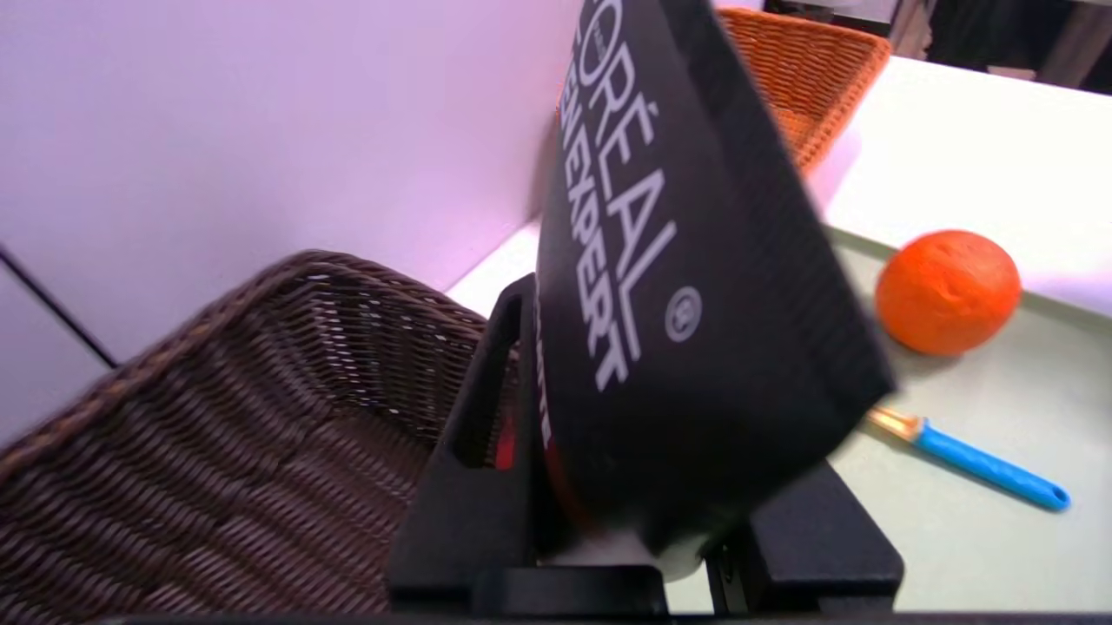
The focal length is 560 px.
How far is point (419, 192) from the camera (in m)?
0.358
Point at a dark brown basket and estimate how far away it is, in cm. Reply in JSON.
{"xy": [206, 493], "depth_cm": 28.4}
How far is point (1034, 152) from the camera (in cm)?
52.7
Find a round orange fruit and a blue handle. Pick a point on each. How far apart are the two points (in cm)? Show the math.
Round orange fruit: at (948, 285), depth ≈ 32.7 cm
Blue handle: at (997, 471), depth ≈ 30.4 cm
Difference in the image plane ≈ 10.4 cm
Depth difference = 32.7 − 30.4 = 2.3 cm
Distance = √(difference in the image plane² + depth difference²) = √(10.4² + 2.3²) = 10.7 cm
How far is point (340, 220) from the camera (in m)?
0.315
